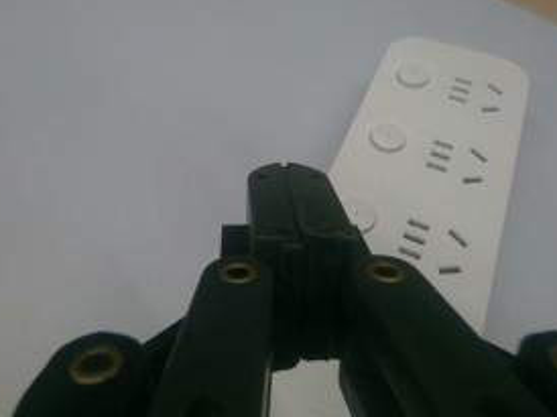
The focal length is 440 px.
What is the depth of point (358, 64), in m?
0.258
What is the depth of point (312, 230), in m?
0.078
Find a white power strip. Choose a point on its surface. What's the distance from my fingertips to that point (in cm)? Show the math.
Where the fingertips would meet: at (269, 206), depth ≈ 11.2 cm
White power strip: at (423, 167), depth ≈ 17.4 cm
Forward = object depth − fingertip depth = 17.4 − 11.2 = 6.2 cm
Right of the fingertips ≈ 6.6 cm
Down from the fingertips ≈ -1.1 cm
Total distance = √(forward² + right² + down²) = √(6.2² + 6.6² + (-1.1)²) = 9.1 cm
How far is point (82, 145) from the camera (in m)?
0.232
